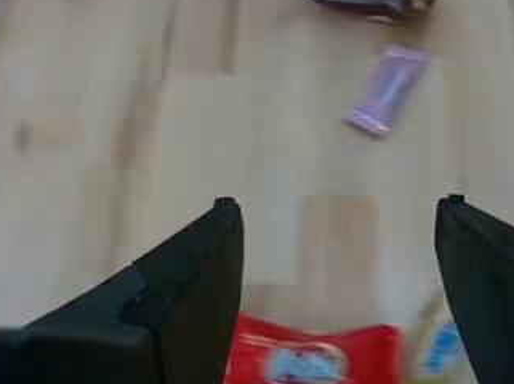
Operator: What planar move lines the claw up with the red candy at (314, 362), no forward motion? I need it in metres. Digits only. Positive means right and down.
Robot: [-0.001, 0.123]
Operator: Compute the distance from the fingertips to the purple candy at (386, 92). I need it in metres. Digits only.
Robot: 0.206
Operator: If the hand keeps moving straight where it points, how far until the fingertips are level with the red candy at (314, 362)? I need it in metres. Digits only.
Robot: 0.087
